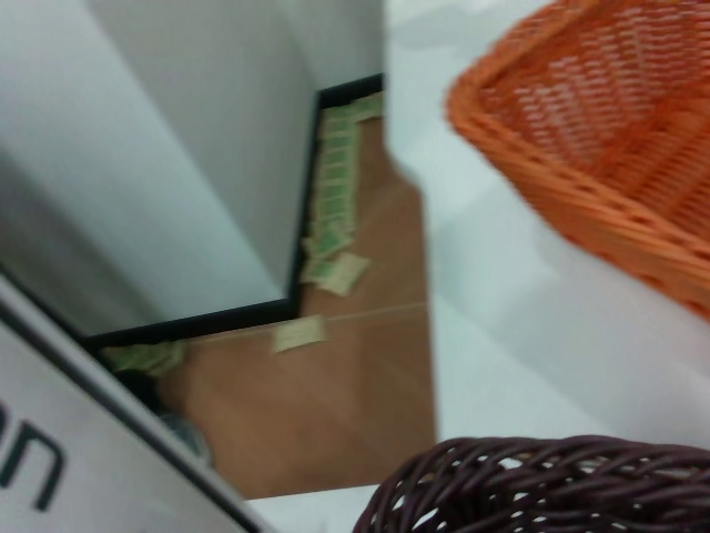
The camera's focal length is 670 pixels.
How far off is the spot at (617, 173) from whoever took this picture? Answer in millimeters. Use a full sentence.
Along the camera's viewing axis, the spot at (617, 173) is 380 millimetres out.
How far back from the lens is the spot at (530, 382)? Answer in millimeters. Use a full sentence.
By my estimate, the spot at (530, 382) is 307 millimetres from the camera.
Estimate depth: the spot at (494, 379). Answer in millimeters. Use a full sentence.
The spot at (494, 379) appears at a camera distance of 317 millimetres.
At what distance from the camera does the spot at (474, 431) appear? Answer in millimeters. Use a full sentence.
By my estimate, the spot at (474, 431) is 303 millimetres from the camera.
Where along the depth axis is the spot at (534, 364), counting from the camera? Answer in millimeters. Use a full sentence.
The camera sees the spot at (534, 364) at a depth of 313 millimetres.
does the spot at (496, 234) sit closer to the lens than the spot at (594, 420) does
No.
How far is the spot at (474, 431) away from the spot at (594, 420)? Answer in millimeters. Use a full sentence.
The real-world distance between the spot at (474, 431) and the spot at (594, 420) is approximately 51 millimetres.
